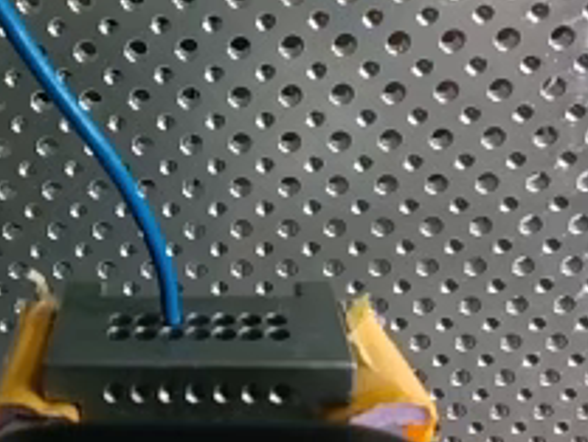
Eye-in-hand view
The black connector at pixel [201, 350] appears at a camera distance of 11.3 cm.
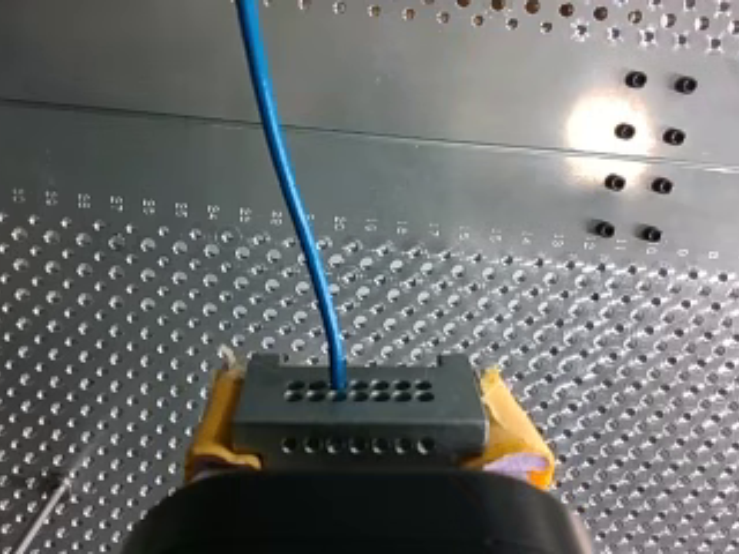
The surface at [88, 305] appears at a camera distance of 44.8 cm.
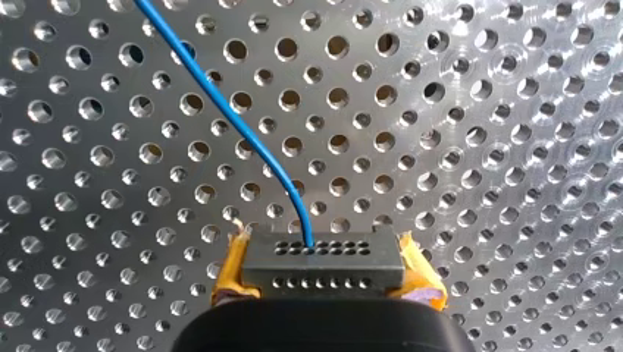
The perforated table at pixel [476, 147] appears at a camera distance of 19.6 cm.
